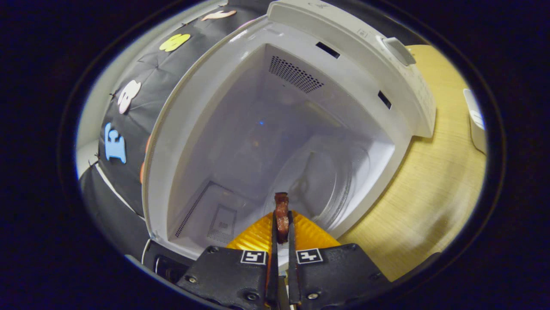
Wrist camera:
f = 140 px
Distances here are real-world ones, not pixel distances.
[request] How far is it from the spot at (380,163) over to the spot at (376,94)?
[reply] Approximately 0.10 m
[request] Find out if the spot at (380,163) is farther than 0.07 m from the camera
Answer yes or no.
[reply] Yes
[request] Can you see whether the spot at (271,237) or the spot at (175,117) is farther from the camera?
[reply] The spot at (271,237)
[request] Quick one: depth of the spot at (325,240)?
[reply] Approximately 0.08 m
[request] From where the camera stands, is the spot at (376,94) or the spot at (184,126) closer?
[reply] The spot at (184,126)
[request] How far away from the viewer does the spot at (288,68) sit?
[reply] Approximately 0.10 m
